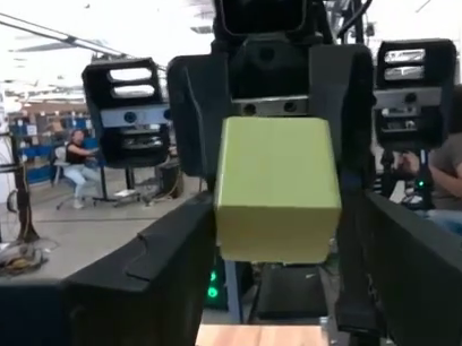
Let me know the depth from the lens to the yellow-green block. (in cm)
around 10.6 cm
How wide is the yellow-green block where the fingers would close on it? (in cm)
around 3.5 cm
